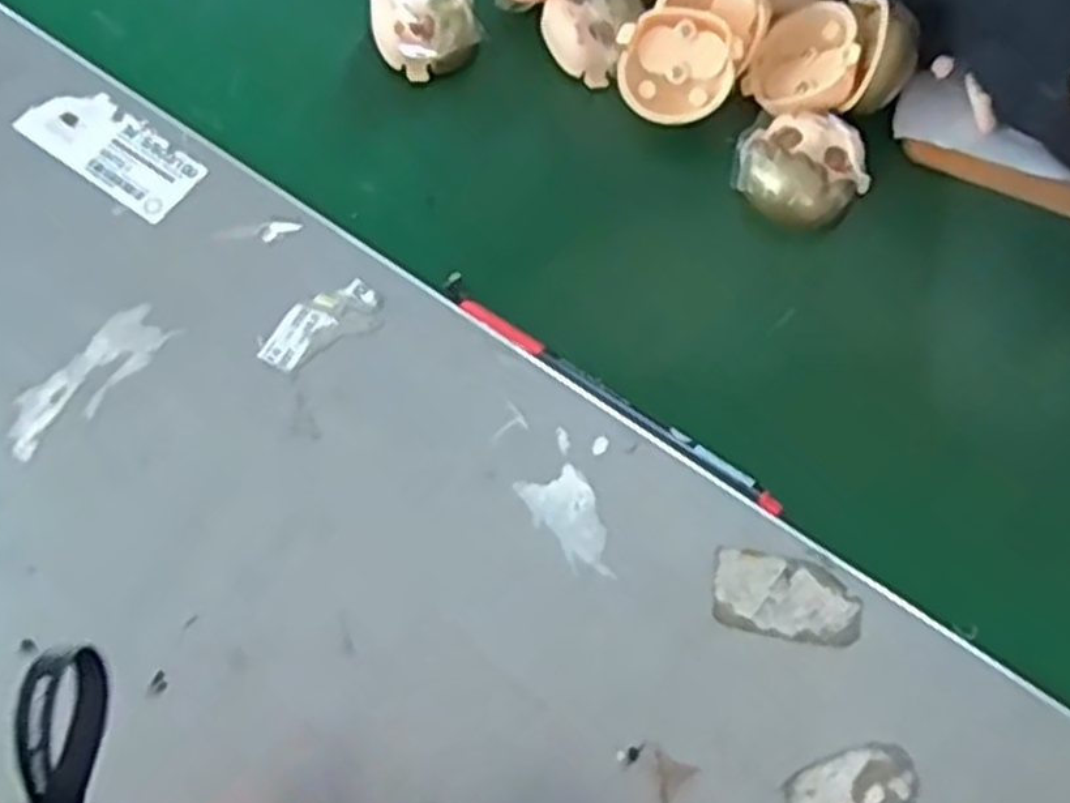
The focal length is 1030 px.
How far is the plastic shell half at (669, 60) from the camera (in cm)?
43.8
